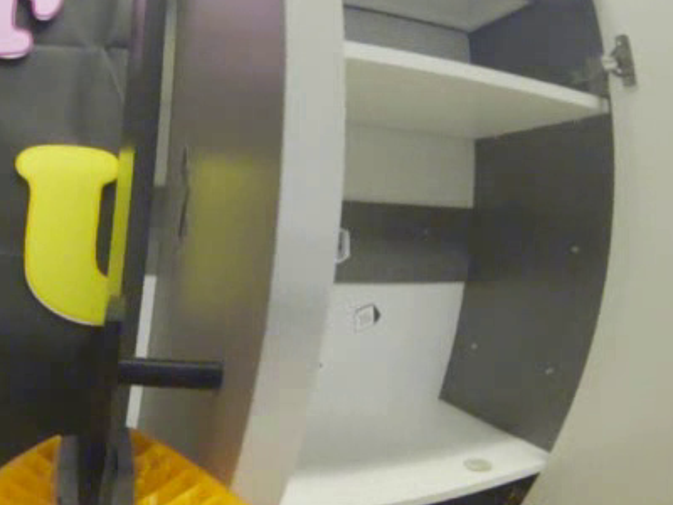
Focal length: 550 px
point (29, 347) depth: 54.3 cm
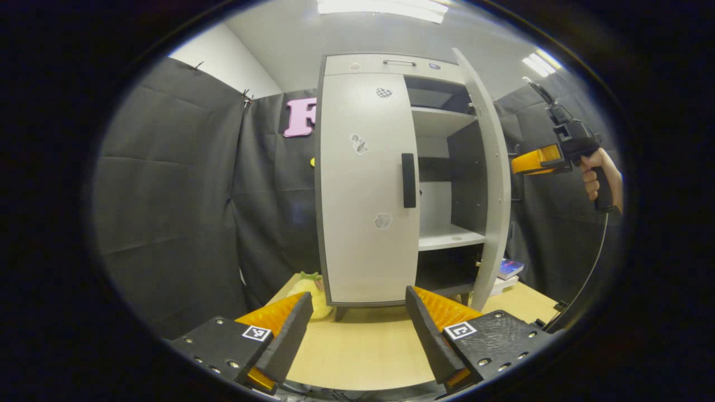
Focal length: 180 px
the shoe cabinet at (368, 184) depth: 44.9 cm
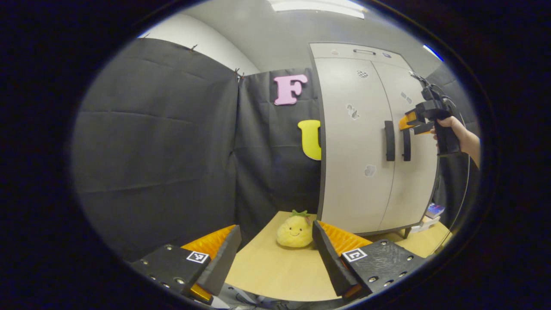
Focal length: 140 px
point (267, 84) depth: 103.6 cm
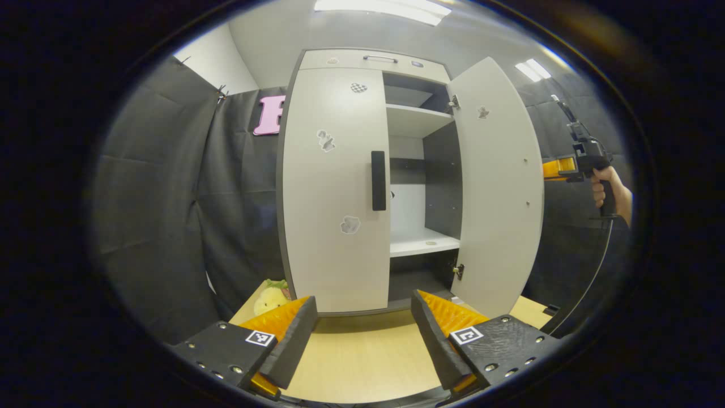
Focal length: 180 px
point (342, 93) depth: 38.8 cm
